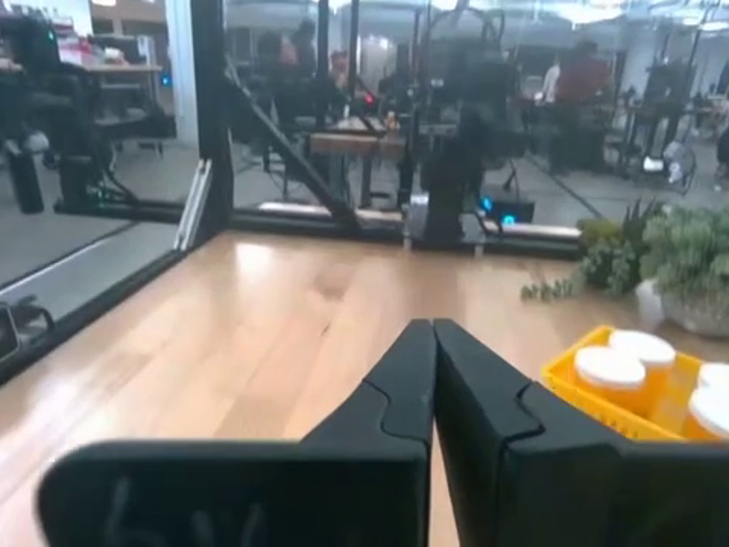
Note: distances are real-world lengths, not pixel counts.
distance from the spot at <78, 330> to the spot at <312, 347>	22.4 cm
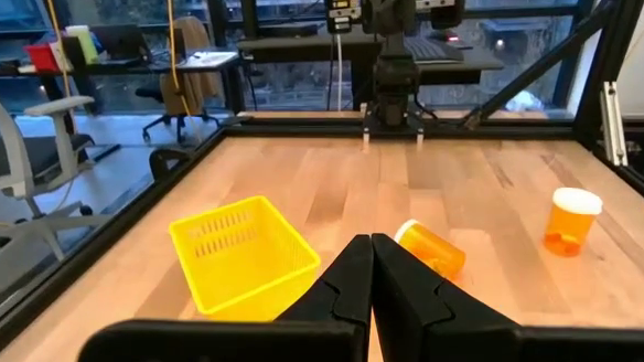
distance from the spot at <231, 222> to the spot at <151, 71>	184.7 cm
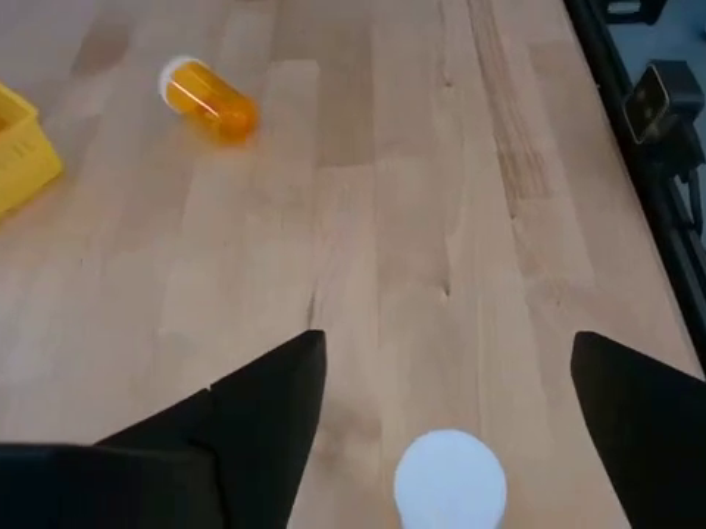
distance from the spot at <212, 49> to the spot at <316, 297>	30.7 cm
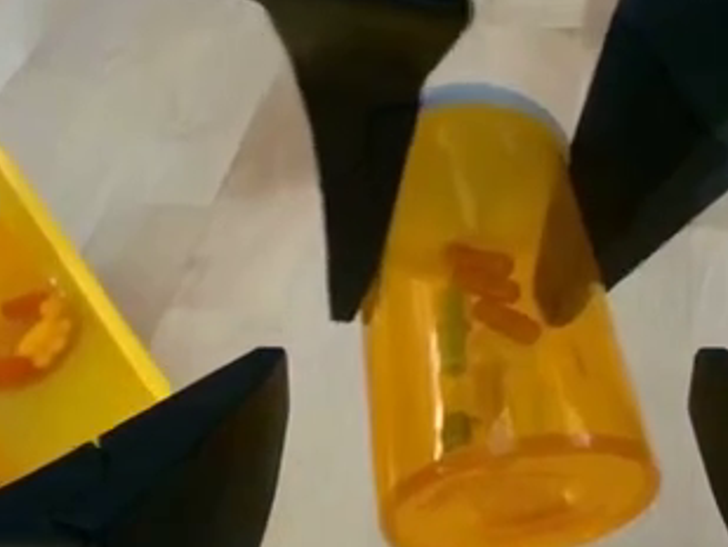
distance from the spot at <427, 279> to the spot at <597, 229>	3.3 cm
